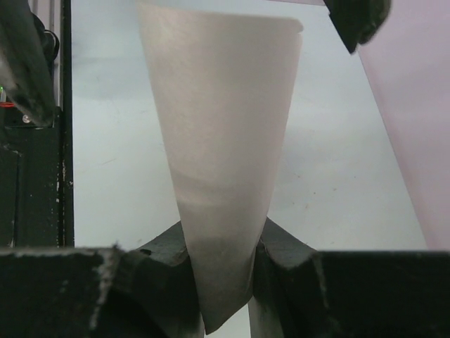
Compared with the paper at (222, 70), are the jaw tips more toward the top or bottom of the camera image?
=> Bottom
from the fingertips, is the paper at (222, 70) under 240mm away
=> Yep
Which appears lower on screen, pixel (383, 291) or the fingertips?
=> Pixel (383, 291)
